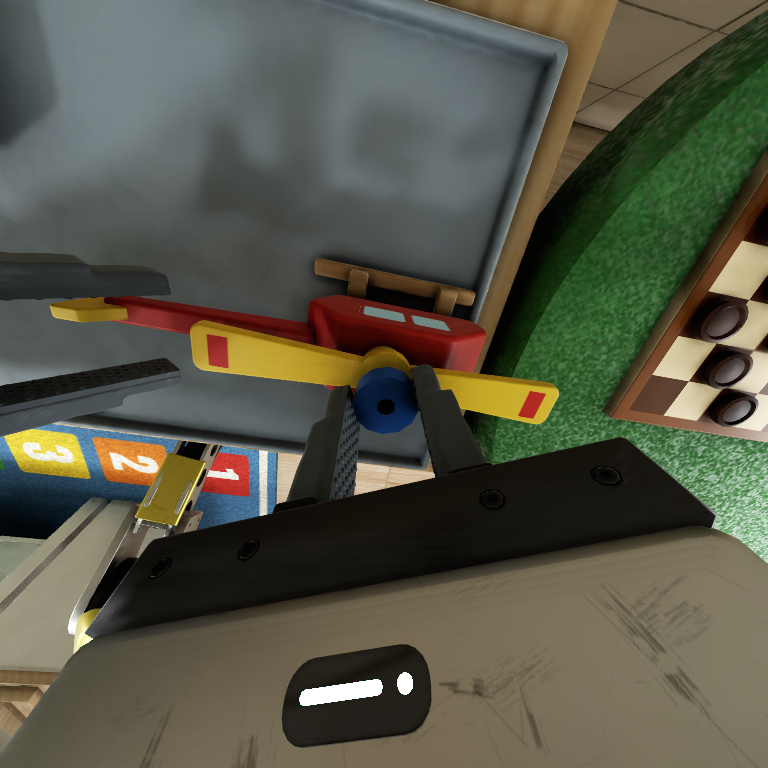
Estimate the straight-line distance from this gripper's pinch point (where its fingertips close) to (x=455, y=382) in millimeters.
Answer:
44

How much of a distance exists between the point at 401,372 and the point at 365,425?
0.104 feet

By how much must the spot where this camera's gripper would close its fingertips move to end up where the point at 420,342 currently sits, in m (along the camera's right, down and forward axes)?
(0.022, -0.029, 0.026)

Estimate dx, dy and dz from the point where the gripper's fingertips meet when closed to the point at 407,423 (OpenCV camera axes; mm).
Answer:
(11, 15, -7)

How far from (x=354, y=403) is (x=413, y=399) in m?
0.028

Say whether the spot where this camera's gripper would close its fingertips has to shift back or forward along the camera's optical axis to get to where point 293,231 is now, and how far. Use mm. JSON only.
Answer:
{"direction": "forward", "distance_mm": 70}

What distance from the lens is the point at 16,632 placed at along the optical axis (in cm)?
91.3

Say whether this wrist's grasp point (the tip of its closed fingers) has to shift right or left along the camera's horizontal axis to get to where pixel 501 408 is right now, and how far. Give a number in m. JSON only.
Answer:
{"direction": "right", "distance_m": 0.071}

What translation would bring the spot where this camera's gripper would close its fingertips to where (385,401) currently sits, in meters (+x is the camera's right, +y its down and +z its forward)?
(0.000, 0.005, 0.002)

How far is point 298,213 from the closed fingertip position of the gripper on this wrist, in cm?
15.8

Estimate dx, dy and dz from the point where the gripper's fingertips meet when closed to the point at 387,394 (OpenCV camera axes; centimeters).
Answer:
(0.1, 0.1, -1.5)

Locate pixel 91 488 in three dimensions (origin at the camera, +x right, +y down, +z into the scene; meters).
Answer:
(-1.303, 0.466, 1.312)

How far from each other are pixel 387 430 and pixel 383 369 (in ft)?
0.101

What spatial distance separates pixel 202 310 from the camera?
185mm

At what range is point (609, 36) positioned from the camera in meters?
0.471

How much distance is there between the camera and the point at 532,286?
244 millimetres

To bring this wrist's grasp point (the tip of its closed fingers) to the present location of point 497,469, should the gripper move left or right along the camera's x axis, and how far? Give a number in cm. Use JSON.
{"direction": "right", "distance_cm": 2.3}

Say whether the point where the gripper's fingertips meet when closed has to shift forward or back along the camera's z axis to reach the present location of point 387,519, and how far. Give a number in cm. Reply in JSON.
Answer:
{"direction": "back", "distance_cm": 9.4}

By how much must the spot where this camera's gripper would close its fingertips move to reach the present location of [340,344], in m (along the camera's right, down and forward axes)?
(-0.027, -0.028, 0.026)

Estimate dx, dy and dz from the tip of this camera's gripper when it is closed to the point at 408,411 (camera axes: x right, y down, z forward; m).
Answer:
(0.011, 0.009, -0.010)
